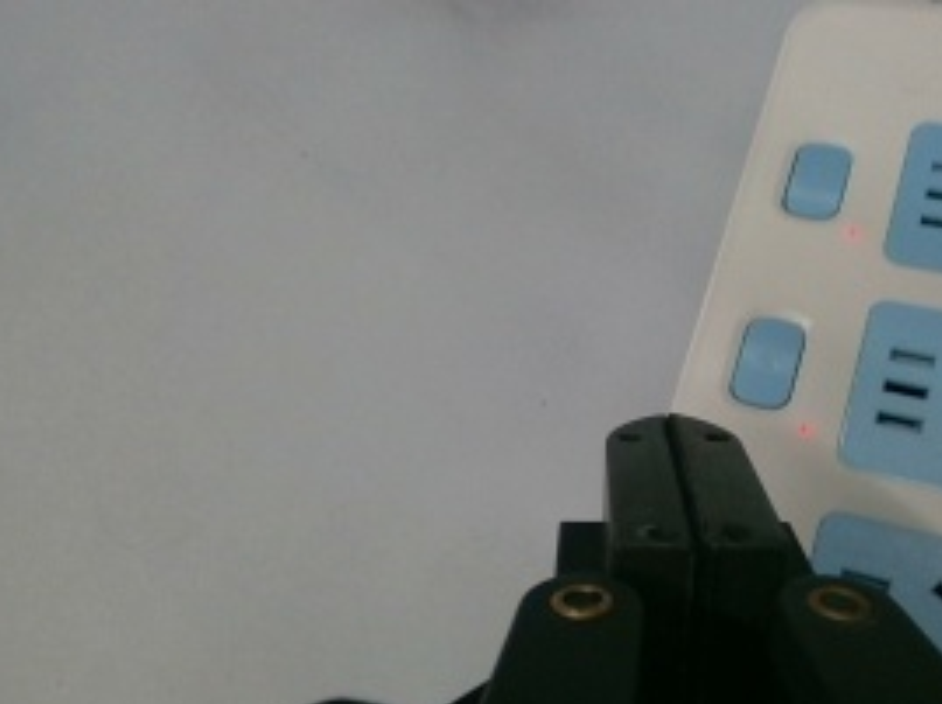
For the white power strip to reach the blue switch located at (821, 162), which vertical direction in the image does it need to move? up
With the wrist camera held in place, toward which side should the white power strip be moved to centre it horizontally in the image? left
